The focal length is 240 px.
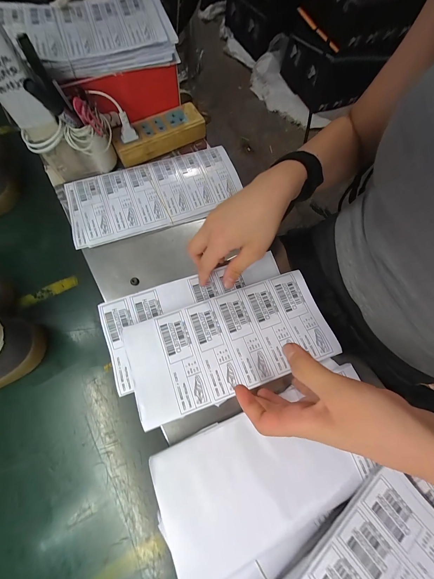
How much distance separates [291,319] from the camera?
1.011ft

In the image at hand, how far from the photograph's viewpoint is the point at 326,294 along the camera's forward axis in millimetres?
310

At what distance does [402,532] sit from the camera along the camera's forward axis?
0.23 m

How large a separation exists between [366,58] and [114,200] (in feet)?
5.56

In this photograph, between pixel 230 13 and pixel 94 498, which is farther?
pixel 230 13

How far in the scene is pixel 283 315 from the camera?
0.31m

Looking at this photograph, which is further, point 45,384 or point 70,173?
point 70,173

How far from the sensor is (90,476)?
283 mm

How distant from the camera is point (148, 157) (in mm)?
398

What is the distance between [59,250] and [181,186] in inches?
8.71

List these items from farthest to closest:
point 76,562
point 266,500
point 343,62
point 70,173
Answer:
point 343,62
point 70,173
point 76,562
point 266,500

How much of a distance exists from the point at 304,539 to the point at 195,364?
0.683 feet

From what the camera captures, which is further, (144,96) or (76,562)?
(144,96)

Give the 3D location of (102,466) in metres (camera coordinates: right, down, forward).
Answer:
(-0.139, 0.215, 0.287)

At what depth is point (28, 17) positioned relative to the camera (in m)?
0.32

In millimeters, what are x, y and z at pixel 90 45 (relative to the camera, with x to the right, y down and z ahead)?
(-167, -323, 313)

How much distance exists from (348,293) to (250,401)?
6.87 inches

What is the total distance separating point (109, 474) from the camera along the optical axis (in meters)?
0.28

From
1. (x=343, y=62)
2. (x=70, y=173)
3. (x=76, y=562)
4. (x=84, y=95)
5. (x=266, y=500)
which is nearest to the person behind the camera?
(x=266, y=500)

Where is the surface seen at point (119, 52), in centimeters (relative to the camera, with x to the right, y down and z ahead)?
(-12.7, -31.0, 31.0)

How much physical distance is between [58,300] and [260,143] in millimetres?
1428

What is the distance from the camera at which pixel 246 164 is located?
53.32 inches

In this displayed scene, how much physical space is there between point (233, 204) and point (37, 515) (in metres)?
0.41
